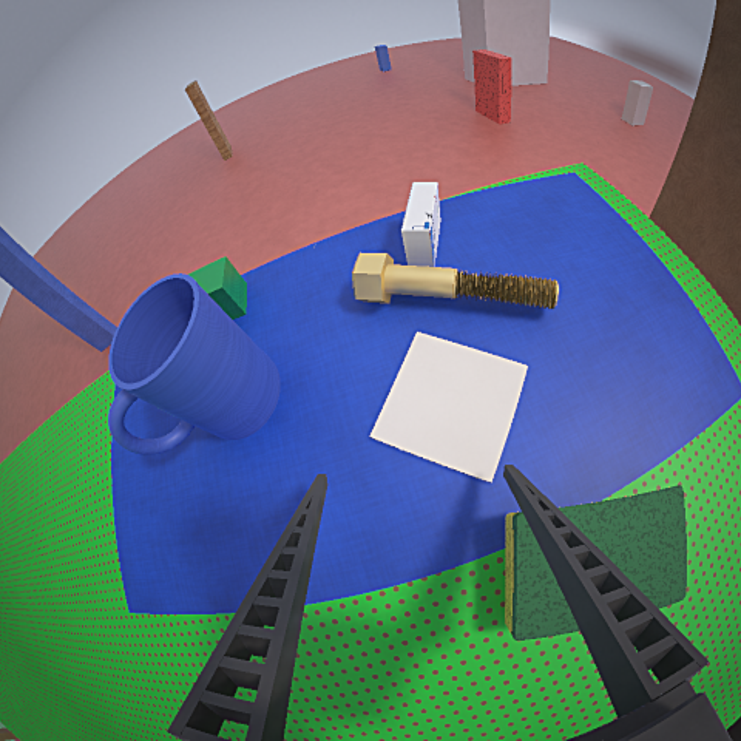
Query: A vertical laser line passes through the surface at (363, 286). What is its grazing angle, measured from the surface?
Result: 29 deg.
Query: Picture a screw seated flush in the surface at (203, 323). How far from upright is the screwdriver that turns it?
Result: 89 deg.
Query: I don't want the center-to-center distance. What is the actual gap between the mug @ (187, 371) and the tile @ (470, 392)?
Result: 0.068 m.
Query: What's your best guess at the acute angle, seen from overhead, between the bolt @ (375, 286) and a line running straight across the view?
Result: 13 deg.
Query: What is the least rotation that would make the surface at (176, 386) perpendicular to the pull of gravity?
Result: 90 deg.
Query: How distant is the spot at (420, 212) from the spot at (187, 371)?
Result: 0.171 m.
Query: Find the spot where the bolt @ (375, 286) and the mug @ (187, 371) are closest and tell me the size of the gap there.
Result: 0.069 m.
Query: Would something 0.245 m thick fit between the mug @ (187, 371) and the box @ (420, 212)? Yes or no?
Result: No.
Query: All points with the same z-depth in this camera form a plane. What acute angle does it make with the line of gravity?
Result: 62 deg.
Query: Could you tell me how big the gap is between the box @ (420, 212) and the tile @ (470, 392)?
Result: 0.054 m.
